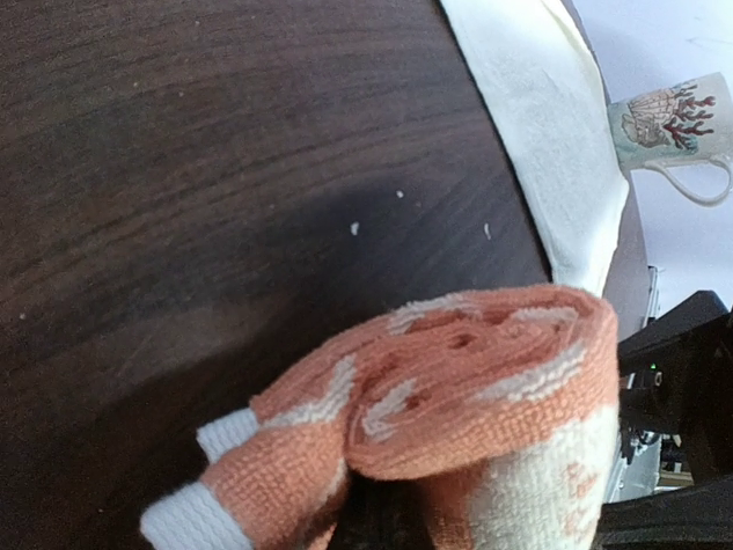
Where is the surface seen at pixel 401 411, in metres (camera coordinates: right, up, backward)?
(0.006, -0.025, -0.069)

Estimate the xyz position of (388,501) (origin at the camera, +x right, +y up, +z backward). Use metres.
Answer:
(0.004, -0.045, -0.068)

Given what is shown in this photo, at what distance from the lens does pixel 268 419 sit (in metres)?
0.07

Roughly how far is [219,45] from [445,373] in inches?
3.54

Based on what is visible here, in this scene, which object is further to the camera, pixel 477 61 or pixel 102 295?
pixel 477 61

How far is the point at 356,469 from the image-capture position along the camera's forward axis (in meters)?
0.07

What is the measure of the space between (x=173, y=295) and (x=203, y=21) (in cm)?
6.6

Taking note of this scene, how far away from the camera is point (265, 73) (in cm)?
8.7

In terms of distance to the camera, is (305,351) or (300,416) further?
(305,351)

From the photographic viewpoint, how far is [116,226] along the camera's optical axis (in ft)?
0.21

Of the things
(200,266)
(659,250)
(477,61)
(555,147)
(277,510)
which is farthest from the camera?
(659,250)

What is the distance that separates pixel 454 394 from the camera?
0.07 meters

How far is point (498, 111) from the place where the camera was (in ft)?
0.53

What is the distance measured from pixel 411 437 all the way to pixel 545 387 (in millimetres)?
25

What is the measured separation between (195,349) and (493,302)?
66 mm

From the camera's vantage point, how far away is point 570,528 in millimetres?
58

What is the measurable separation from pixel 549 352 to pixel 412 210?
66 millimetres

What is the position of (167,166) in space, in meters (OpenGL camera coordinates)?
(-0.041, 0.023, -0.071)

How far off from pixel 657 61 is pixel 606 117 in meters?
0.18

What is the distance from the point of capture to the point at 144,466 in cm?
6.3

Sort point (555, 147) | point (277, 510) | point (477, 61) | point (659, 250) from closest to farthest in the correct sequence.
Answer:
point (277, 510), point (477, 61), point (555, 147), point (659, 250)

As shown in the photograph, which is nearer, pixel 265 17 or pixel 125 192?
pixel 125 192

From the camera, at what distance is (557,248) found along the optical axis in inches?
7.31
